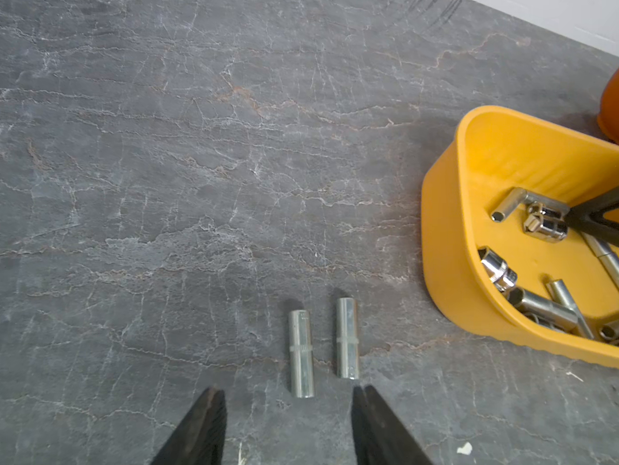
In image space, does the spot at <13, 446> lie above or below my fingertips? below
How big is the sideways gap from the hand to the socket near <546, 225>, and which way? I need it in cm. right 22.9 centimeters
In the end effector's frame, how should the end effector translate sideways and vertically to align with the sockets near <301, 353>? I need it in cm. right 0.8 centimeters; down 5.9 centimeters
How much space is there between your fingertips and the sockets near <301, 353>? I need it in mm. 92 millimeters
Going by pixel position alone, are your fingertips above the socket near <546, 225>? no
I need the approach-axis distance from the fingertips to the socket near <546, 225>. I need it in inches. 6.8 inches
